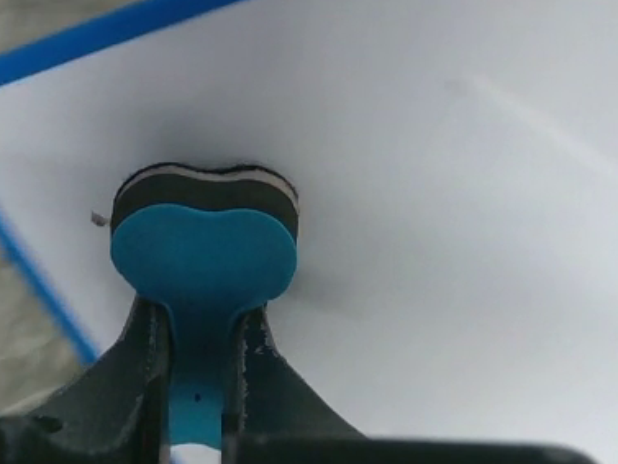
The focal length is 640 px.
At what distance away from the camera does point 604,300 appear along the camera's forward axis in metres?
0.165

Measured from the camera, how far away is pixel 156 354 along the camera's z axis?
105 millimetres

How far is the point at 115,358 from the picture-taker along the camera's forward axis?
102mm

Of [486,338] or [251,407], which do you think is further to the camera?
[486,338]

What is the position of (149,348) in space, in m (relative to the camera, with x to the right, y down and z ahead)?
(-0.027, 0.020, 0.106)

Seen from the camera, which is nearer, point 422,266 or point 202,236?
point 202,236

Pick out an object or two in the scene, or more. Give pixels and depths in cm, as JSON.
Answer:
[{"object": "small blue eraser", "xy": [204, 246], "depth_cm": 11.7}]

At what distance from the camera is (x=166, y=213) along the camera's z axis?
11.5 centimetres

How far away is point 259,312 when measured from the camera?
12.7 cm

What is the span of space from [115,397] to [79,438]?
16 mm

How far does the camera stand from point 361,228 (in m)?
0.157

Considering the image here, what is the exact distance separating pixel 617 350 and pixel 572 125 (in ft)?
0.213

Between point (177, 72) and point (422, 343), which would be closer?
point (177, 72)

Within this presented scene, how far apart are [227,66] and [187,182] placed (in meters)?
0.031

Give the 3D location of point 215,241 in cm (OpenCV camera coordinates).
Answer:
(-1.7, 0.2, 11.8)

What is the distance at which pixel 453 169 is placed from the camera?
5.84 inches

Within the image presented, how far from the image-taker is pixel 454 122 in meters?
0.143
